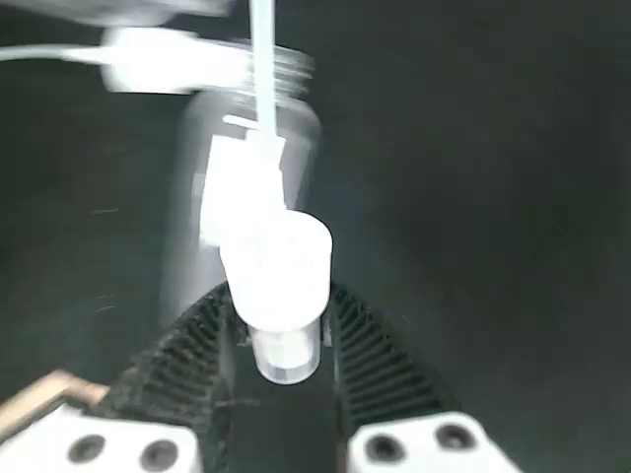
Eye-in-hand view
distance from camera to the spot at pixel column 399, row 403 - 3.4 inches
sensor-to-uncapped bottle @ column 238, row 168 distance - 7.6 inches
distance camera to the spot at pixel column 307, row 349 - 4.8 inches
